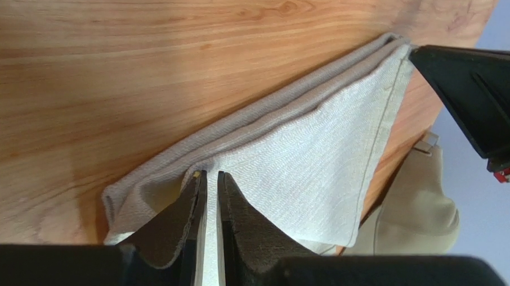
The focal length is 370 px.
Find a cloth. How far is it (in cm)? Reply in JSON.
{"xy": [296, 146], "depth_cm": 20.9}
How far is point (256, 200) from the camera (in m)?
0.205
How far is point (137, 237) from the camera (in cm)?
8.1
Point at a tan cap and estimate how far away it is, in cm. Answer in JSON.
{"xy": [409, 226], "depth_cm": 50.0}
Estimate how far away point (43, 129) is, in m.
0.108
